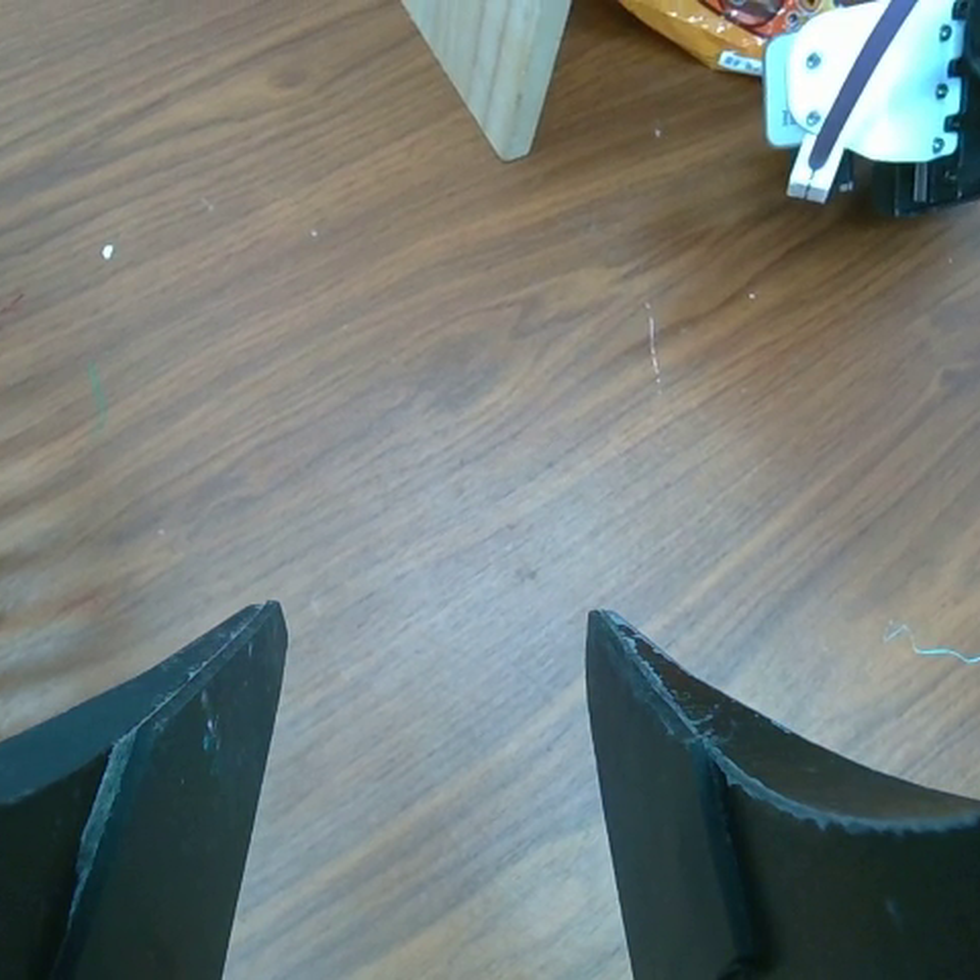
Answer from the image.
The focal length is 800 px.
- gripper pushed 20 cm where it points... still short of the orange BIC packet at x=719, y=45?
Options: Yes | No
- Yes
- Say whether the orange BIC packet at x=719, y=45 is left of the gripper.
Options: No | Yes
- No
